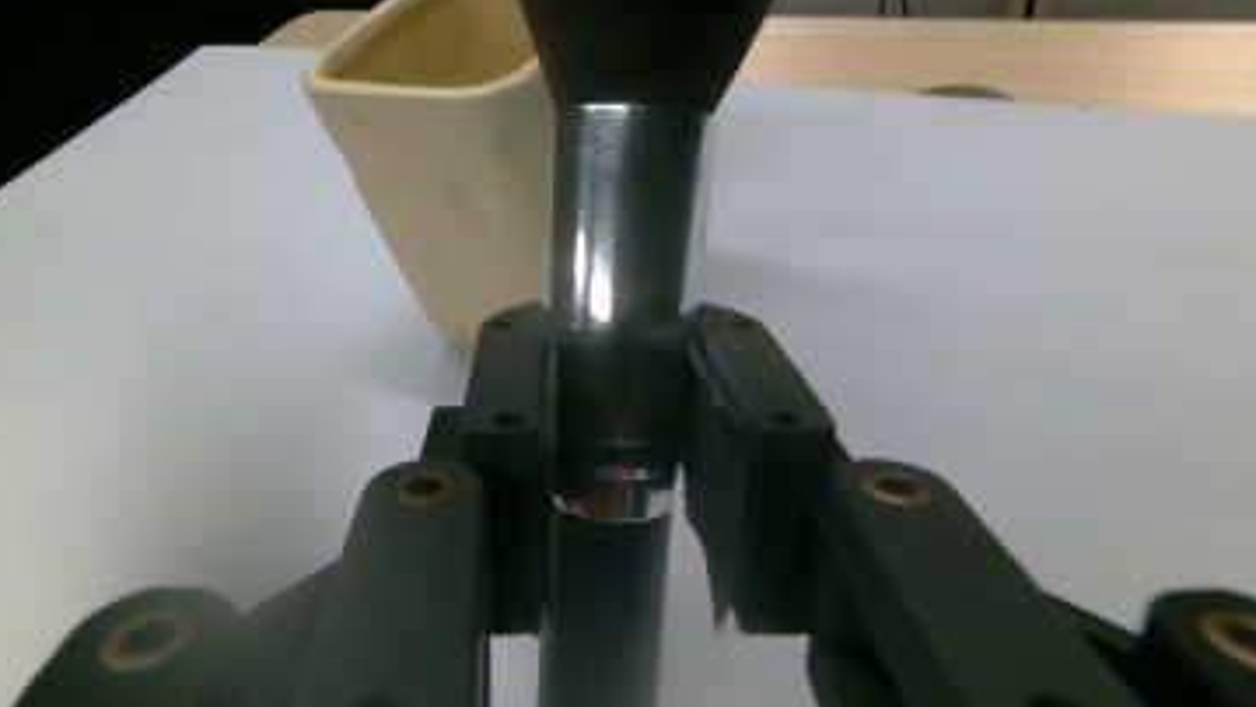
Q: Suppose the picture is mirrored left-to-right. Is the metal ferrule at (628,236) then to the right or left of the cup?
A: left
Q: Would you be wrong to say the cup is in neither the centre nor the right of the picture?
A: no
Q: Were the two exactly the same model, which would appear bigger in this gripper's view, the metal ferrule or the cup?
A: the metal ferrule
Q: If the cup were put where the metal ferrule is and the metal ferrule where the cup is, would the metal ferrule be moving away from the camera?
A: yes
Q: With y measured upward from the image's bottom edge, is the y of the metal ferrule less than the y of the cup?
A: yes
